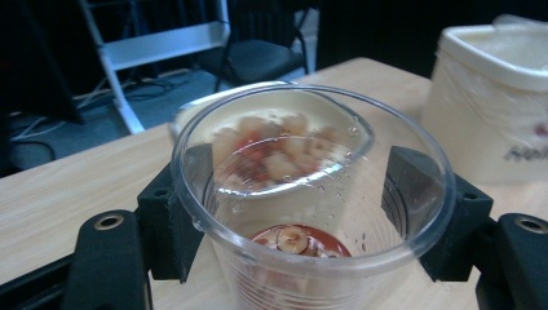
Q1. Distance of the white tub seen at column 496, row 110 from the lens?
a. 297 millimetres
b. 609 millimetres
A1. a

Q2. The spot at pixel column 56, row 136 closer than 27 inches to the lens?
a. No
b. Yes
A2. a

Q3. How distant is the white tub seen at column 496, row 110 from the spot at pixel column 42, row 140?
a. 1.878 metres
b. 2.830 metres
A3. a

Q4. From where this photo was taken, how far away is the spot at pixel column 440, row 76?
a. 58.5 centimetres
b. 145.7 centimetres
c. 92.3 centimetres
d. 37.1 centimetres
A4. d

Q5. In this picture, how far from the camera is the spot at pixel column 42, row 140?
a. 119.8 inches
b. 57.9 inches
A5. b

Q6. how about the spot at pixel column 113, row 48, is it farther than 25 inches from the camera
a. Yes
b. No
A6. a

